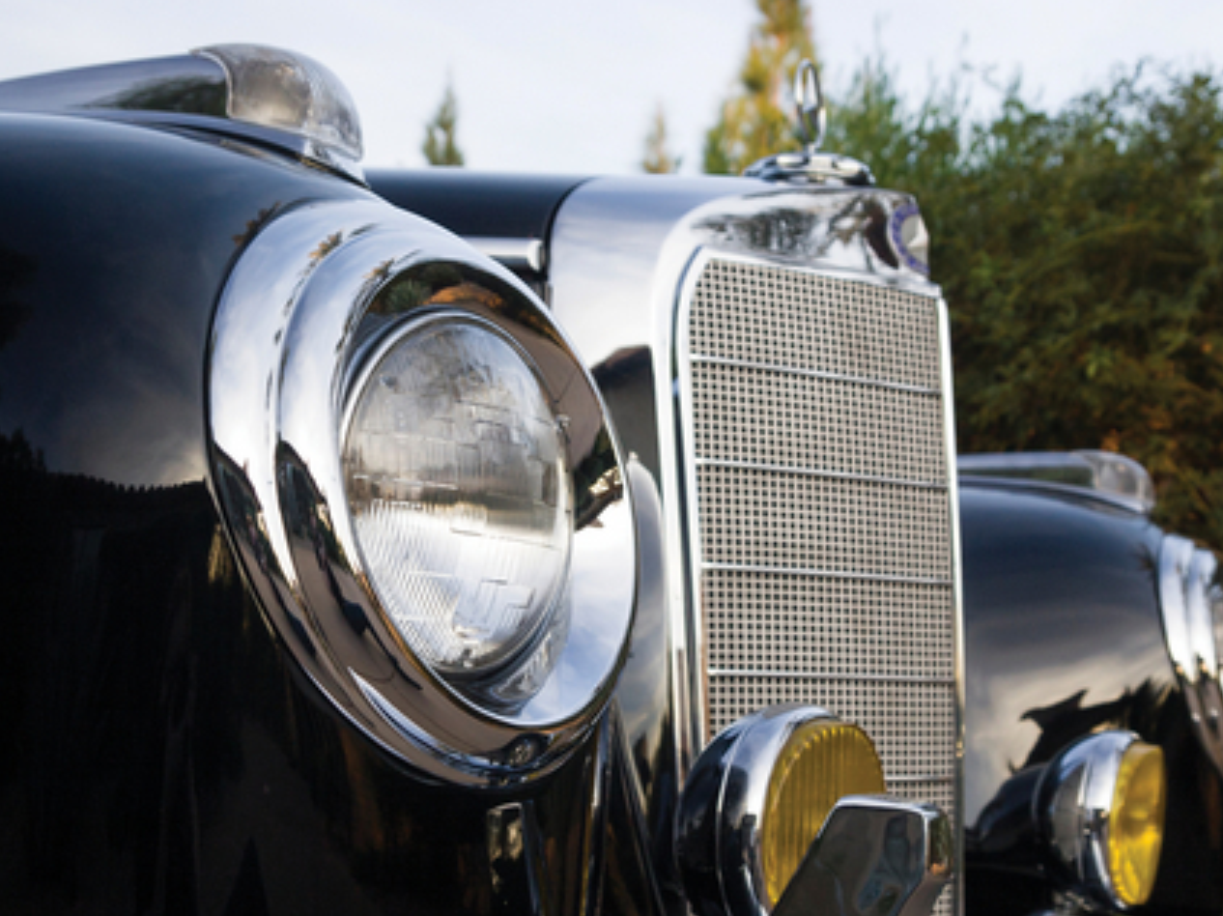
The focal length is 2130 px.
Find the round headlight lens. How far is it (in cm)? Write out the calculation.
Position in the image: (459, 494)
Opposite edges: (439, 314), (479, 671)
Apparent size = √((479 − 439)² + (671 − 314)²) = 359 px
Actual size ≈ 16.9 cm
Depth = focal length × actual size ÷ apparent size = 2130 × 16.9 ÷ 359 = 100.3 cm
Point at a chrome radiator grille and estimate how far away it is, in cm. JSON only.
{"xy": [827, 520], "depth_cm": 139.4}
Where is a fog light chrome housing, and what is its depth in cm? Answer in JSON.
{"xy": [763, 810], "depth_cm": 118.0}
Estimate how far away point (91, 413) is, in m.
0.929
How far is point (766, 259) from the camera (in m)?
1.407
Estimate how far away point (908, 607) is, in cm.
145.8
